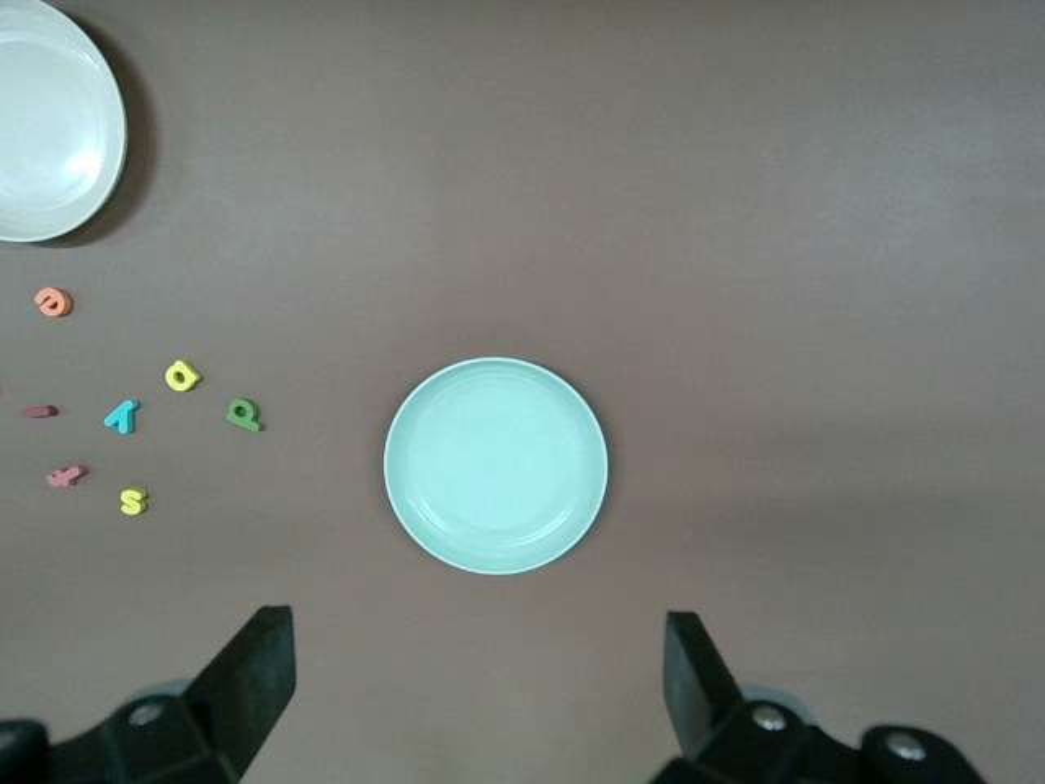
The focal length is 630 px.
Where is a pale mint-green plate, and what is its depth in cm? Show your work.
Location: (495, 448)
Edge pixels: (384, 466), (606, 466)
Size in the image = 606 - 384 = 222 px
Actual size: about 19.8 cm
Distance = focal length * actual size / size in the image = 630 * 19.8 / 222 = 56.2 cm
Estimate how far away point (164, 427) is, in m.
0.590
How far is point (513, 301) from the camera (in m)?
0.561
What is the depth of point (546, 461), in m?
0.579
